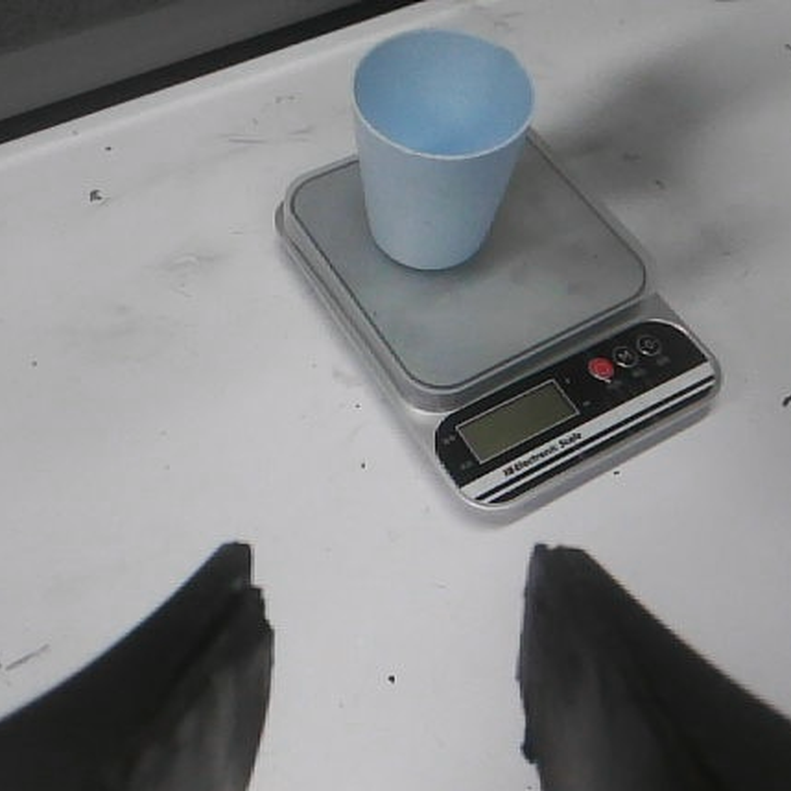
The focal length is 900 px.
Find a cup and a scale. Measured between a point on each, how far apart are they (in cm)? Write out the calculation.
Cup: pixel (439, 96), depth ≈ 40.4 cm
Scale: pixel (535, 364), depth ≈ 41.6 cm
Difference across the image ≈ 12.7 cm
Depth difference = 41.6 - 40.4 = 1.2 cm
Straight-line distance = √(difference across the image² + depth difference²) = √(12.7² + 1.2²) = 12.8 cm
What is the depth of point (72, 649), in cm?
36.1
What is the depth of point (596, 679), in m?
0.095
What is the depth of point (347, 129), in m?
0.526
